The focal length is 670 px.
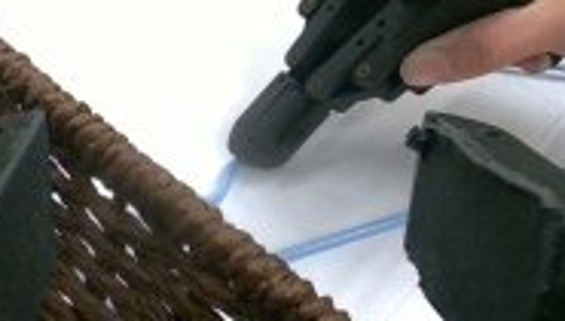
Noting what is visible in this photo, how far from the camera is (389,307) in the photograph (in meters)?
0.265

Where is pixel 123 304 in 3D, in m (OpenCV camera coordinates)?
(-0.038, 0.035, 0.155)

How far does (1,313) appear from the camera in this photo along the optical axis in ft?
0.263

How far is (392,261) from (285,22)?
157 millimetres

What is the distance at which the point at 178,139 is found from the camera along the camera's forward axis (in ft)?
0.979

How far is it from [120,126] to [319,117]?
88mm

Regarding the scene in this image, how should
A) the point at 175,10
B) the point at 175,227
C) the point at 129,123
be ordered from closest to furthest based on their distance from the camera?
1. the point at 175,227
2. the point at 129,123
3. the point at 175,10

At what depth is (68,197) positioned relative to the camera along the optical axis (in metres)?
0.152

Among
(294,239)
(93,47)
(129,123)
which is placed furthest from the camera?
(93,47)

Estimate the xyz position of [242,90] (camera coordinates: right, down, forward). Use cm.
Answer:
(-2.1, -3.4, 33.1)

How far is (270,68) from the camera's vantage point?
34.7 centimetres

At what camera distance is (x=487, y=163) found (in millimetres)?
98

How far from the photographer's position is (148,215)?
0.439 ft

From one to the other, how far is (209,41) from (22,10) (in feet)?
0.317

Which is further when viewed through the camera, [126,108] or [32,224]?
[126,108]

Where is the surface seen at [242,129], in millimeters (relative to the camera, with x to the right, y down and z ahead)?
(-18, -13, 284)

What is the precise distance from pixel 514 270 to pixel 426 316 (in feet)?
0.607

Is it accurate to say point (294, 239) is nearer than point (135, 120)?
Yes

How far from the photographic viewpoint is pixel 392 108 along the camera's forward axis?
349 mm

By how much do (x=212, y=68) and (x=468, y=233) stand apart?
250 mm

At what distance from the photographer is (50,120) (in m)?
0.141

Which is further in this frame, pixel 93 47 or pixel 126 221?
pixel 93 47

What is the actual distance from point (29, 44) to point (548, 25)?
22.4cm
